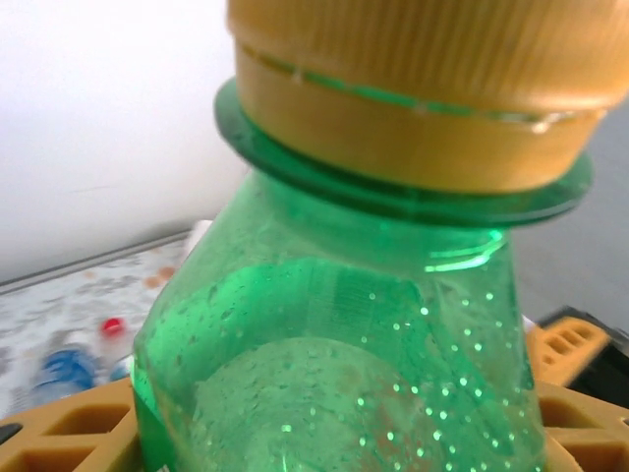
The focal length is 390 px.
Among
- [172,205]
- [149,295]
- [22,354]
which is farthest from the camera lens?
[172,205]

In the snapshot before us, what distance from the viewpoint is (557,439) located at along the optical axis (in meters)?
0.058

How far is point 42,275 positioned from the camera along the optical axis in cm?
63.7

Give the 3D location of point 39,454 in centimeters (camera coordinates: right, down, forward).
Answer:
(-4.0, 3.3, 5.7)

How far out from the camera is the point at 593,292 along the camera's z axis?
687 millimetres

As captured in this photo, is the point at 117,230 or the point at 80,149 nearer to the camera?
the point at 80,149

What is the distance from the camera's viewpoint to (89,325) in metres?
0.589

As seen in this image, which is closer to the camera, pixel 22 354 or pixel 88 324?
pixel 22 354

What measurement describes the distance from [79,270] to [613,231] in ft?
3.005

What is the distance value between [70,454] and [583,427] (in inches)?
3.18

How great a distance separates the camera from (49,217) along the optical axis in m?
0.614

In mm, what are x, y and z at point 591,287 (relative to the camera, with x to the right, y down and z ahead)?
(504, 92, 688)

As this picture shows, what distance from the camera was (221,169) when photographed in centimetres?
89.1

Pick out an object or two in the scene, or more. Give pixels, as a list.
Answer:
- orange cap (413, 88)

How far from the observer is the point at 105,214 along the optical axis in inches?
27.65

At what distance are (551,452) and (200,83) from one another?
0.731 m

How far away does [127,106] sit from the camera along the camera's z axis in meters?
0.598

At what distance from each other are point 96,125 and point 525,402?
25.69 inches
